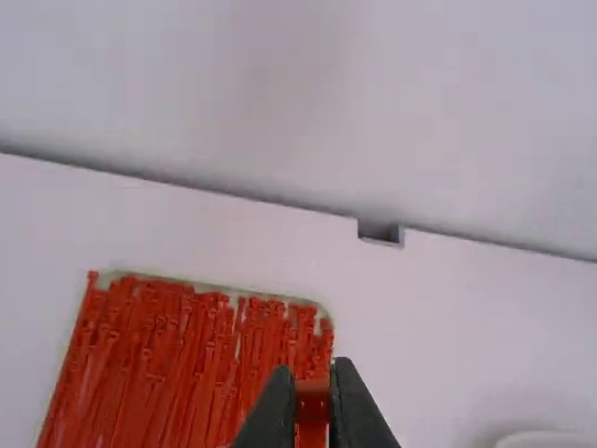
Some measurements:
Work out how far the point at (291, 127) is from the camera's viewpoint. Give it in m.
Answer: That's 0.460 m.
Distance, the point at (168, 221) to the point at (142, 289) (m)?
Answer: roughly 0.090 m
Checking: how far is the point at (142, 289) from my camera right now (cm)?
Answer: The depth is 45.3 cm.
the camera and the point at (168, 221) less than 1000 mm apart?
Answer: yes
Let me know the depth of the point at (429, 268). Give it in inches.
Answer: About 22.3 in from the camera.
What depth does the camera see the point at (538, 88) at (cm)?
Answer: The camera is 39.4 cm from the point at (538, 88).
